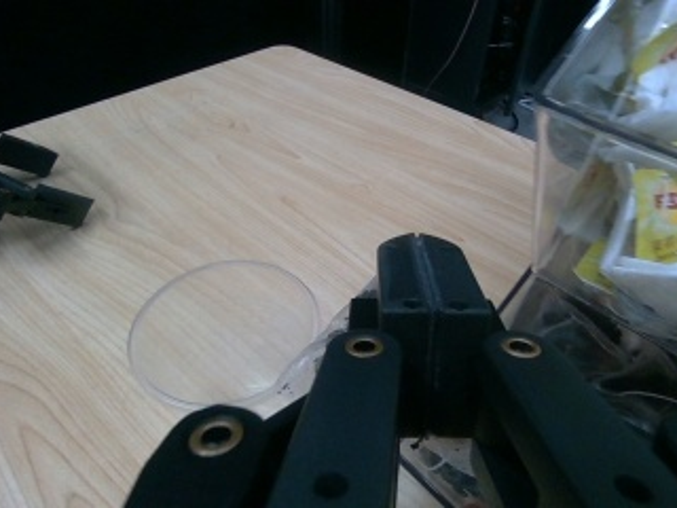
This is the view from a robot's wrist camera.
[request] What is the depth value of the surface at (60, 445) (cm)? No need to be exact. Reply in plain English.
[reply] 24 centimeters, roughly.
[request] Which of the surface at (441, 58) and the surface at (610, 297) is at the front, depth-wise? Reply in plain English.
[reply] Going with the surface at (610, 297).
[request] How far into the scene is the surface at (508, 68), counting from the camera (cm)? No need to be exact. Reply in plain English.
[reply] The depth is 159 centimeters.
